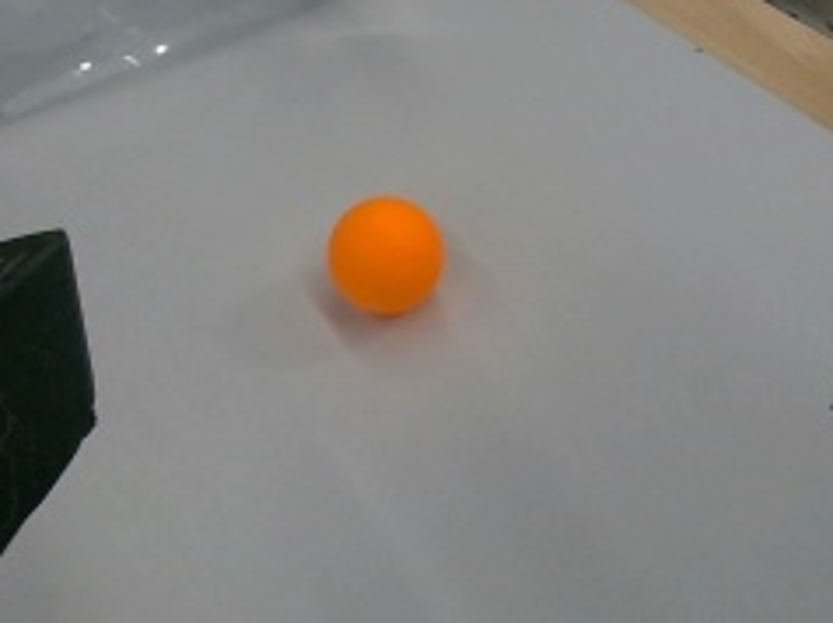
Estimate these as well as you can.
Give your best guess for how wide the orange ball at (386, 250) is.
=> ~37 millimeters
